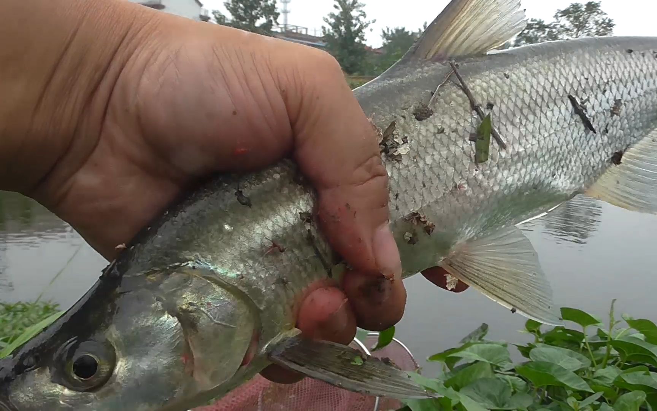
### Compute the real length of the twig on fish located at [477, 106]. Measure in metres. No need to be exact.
Around 0.03 m, longest side.

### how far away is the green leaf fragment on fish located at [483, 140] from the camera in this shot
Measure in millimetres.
249 mm from the camera.

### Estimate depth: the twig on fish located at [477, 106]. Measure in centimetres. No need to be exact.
Close to 25 cm.

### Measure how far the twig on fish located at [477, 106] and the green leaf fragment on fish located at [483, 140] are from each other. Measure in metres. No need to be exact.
About 0.01 m, straight-line.

